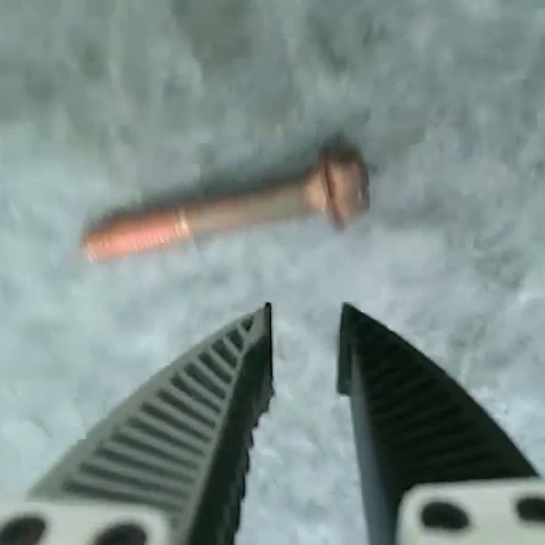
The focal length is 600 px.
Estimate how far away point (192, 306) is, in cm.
16.4
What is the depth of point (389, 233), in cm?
15.5
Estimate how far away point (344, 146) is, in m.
0.146
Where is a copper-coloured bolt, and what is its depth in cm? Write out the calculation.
Position in the image: (228, 213)
Opposite edges: (135, 214), (366, 183)
Size in pixels = √((366 - 135)² + (214 - 183)²) = 233 px
Real size ≈ 6.0 cm
Distance from the camera = focal length · real size / size in pixels = 600 · 6.0 / 233 = 15.5 cm
